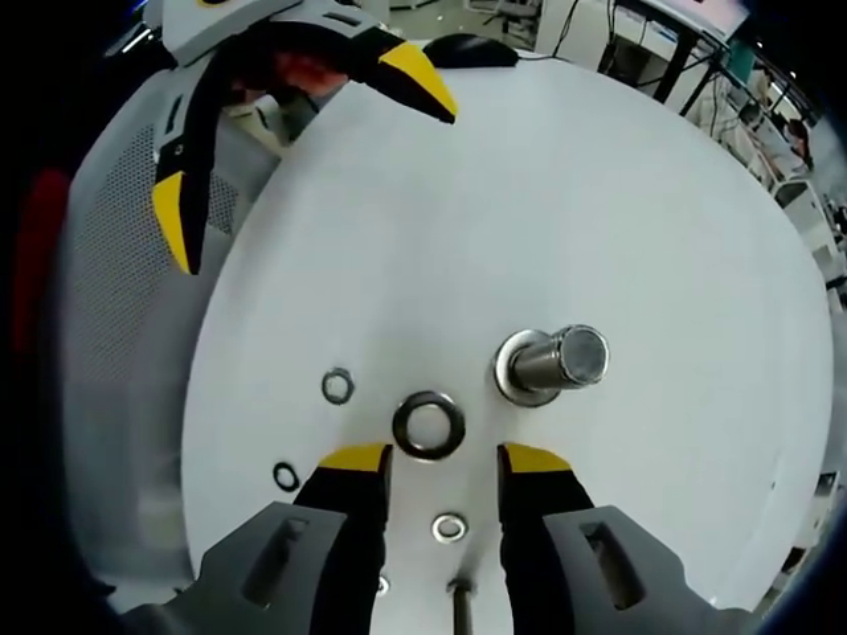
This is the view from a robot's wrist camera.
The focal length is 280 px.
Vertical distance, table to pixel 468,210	0.0 centimeters
